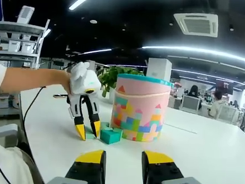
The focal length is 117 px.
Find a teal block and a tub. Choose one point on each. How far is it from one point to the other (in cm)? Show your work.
Teal block: at (111, 135), depth ≈ 31.5 cm
Tub: at (141, 107), depth ≈ 34.0 cm
Difference across the image ≈ 11.7 cm
Depth difference = 34.0 − 31.5 = 2.5 cm
Total distance = √(difference across the image² + depth difference²) = √(11.7² + 2.5²) = 12.0 cm
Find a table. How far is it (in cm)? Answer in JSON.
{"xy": [210, 152], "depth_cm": 28.1}
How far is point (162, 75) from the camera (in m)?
4.949
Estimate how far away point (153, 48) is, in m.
4.336
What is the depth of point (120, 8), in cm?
218.8
